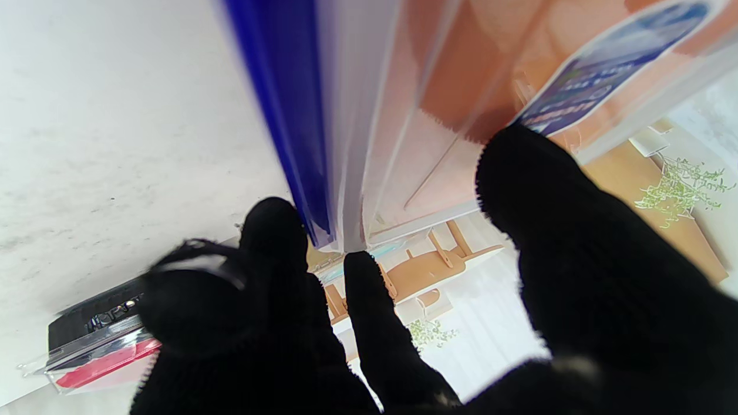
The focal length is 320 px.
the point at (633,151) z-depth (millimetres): 714
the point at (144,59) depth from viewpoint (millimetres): 101
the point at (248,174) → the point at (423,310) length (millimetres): 443
